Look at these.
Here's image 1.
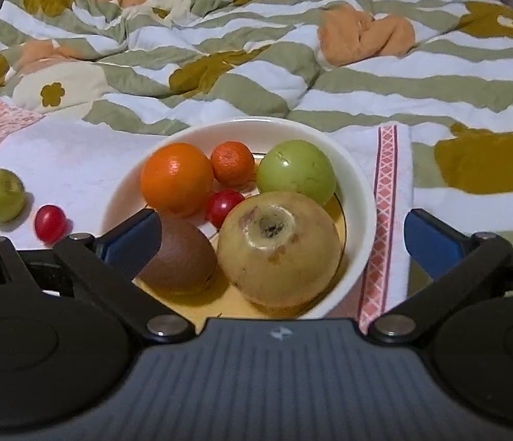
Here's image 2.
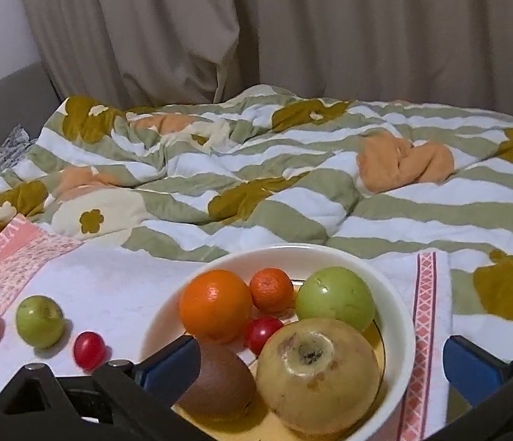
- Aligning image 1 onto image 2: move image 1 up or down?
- Down.
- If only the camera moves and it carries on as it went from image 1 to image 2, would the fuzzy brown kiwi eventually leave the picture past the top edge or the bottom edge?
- The bottom edge.
